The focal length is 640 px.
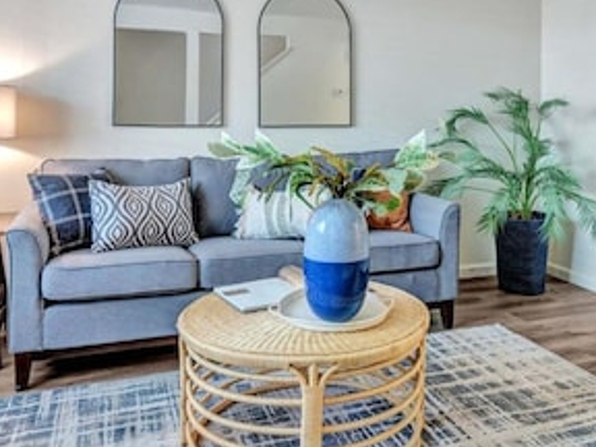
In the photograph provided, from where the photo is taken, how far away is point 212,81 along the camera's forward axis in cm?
375

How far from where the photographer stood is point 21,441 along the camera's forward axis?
2339 millimetres

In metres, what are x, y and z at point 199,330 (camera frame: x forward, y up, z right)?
(1.99, -0.31, -0.28)

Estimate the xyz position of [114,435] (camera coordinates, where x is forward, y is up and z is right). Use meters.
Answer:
(2.35, -0.71, -0.61)

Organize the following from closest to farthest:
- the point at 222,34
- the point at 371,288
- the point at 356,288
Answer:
1. the point at 356,288
2. the point at 371,288
3. the point at 222,34

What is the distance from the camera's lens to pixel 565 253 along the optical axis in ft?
14.3

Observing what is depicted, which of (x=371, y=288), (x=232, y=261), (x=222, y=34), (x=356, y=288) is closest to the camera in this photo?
(x=356, y=288)

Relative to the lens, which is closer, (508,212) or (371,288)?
(371,288)

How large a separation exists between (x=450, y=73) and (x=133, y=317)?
260 centimetres

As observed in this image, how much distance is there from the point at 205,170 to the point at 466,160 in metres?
1.78

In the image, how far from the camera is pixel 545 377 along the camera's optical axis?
2694mm

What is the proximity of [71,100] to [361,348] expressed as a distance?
2475mm

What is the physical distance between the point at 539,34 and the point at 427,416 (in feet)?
10.3

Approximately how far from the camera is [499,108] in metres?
4.34

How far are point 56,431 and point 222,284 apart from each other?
2.87 ft

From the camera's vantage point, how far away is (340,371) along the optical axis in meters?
1.80

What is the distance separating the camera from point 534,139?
402cm

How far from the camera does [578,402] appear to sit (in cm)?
246

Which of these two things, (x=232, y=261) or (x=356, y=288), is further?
(x=232, y=261)

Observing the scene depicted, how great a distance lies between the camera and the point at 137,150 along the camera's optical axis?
3735mm

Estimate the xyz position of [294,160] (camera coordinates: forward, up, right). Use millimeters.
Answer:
(2025, 205, -5)

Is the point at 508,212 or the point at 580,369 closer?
the point at 580,369

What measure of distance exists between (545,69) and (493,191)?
0.97 meters
